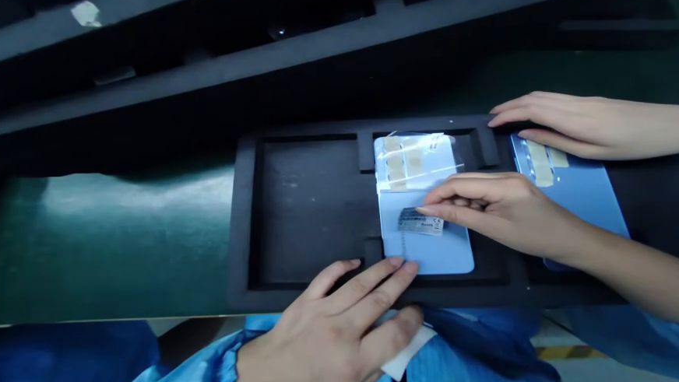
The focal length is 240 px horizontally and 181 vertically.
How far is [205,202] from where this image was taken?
28.1 centimetres

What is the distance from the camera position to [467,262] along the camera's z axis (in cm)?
22.0

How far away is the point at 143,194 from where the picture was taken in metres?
0.29

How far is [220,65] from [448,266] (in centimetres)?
26.3

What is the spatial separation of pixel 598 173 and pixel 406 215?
0.636ft

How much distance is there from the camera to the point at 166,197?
290 millimetres

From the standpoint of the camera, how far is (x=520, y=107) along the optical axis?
0.599ft

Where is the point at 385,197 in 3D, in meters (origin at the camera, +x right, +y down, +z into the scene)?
(0.045, 0.008, 0.234)

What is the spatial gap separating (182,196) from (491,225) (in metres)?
0.31

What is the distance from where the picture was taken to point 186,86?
0.454 ft

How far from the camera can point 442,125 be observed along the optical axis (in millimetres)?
222

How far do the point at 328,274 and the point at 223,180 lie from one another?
0.17 meters

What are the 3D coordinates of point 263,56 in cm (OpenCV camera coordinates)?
(-4.3, -10.1, 12.9)

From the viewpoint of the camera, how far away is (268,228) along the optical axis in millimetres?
259

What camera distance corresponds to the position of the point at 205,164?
11.65 inches

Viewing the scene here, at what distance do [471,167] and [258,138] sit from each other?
0.22 metres

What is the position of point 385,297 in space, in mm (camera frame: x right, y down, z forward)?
(35, 103, 192)

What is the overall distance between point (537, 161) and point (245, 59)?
0.27m
